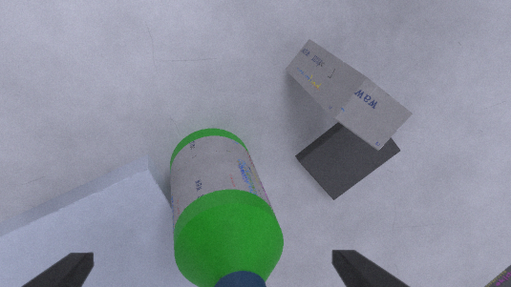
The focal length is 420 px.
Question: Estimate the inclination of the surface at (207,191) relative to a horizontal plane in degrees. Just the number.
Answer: 90

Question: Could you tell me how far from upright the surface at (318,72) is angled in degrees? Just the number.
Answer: 0

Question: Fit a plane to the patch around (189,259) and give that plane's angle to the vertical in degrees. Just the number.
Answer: 34

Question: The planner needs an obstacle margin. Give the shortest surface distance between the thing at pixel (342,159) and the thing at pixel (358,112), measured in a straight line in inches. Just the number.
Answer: 1.2

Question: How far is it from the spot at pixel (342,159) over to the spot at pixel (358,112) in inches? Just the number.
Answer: 5.0

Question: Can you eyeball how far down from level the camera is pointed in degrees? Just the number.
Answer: 61

